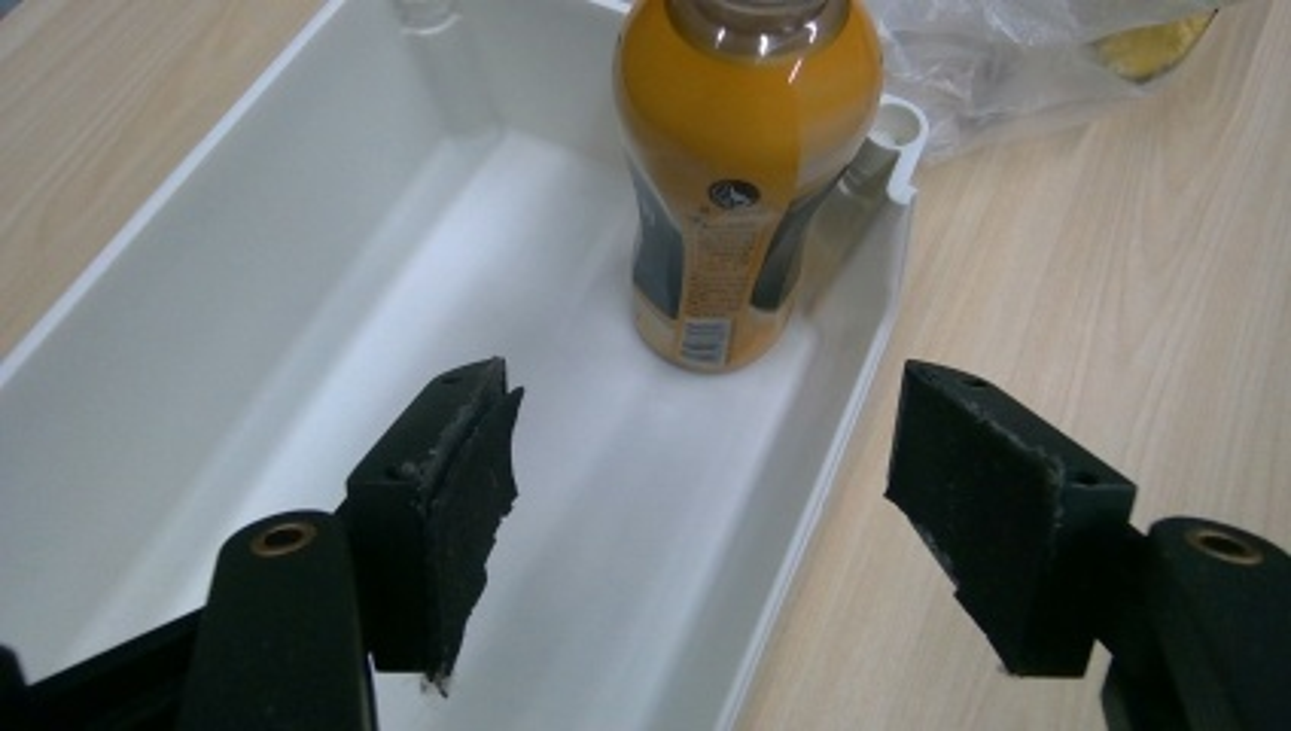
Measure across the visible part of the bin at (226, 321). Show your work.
Actual size ≈ 23.7 cm
Edge pixels: (60, 299), (858, 417)
Apparent size = √((858 − 60)² + (417 − 299)²) = 807 px
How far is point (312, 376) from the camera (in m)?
0.254
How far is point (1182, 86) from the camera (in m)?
0.294
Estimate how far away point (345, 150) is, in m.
0.242
